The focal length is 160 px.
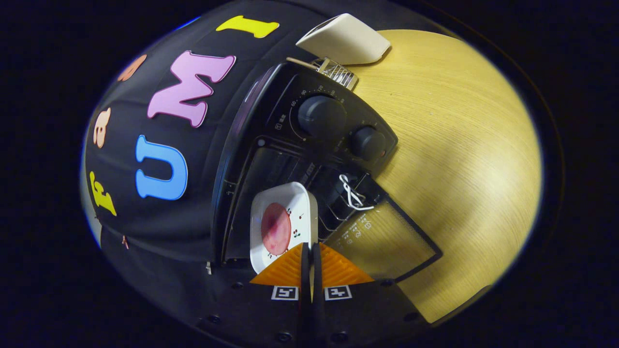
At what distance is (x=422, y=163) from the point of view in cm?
17.7

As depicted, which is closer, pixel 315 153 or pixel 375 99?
pixel 315 153

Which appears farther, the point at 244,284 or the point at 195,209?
the point at 195,209

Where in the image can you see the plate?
(283, 217)

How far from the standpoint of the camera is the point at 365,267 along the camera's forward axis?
20.1cm

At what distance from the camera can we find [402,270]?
15.4cm

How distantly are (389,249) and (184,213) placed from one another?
856mm

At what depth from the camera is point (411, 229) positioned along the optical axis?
167 mm

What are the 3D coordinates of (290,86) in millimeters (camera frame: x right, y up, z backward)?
(-16, 75, -91)

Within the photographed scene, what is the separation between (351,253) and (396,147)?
0.205 meters

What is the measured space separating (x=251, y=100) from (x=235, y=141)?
0.039 metres

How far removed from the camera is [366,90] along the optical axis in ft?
0.888

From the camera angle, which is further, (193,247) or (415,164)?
(193,247)

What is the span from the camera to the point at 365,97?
0.894 ft

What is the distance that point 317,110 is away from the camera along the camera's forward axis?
0.100m

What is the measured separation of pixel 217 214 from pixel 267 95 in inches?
5.14

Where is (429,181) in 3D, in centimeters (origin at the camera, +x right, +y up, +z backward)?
(15.0, -0.2, -16.7)

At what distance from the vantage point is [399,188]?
0.653ft
